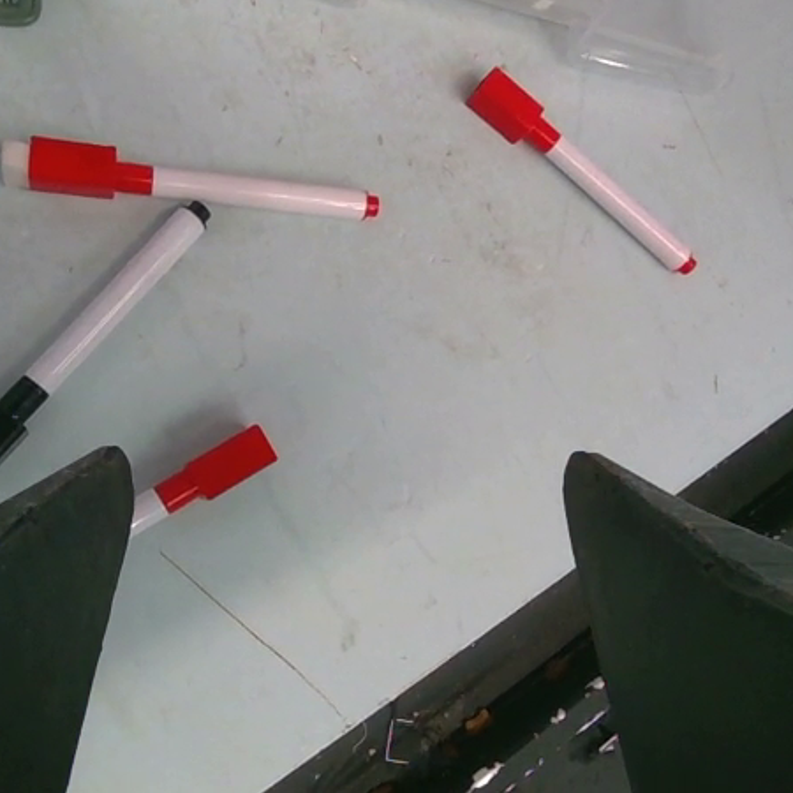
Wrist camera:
The vertical direction in the picture that takes the red-capped marker @ 499,103 to the red marker @ 240,457 is down.
In the image, the red marker @ 240,457 is, relative to the red-capped marker @ 499,103, on the left.
